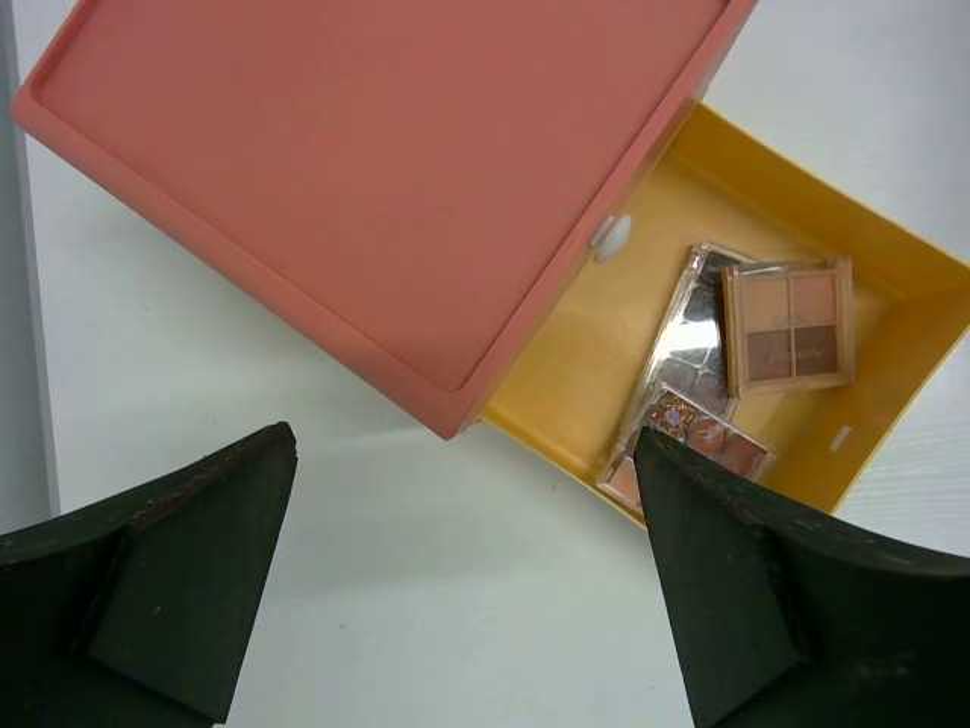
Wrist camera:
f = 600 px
To slide the eyeshadow palette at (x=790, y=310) away from the centre of the photo, which side of it should you push on, left or right? Return JSON. -> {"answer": "left"}
If this photo were cut into a left photo and a right photo, which one, right or left, would the eyeshadow palette mostly be missing from? Return JSON. -> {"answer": "left"}
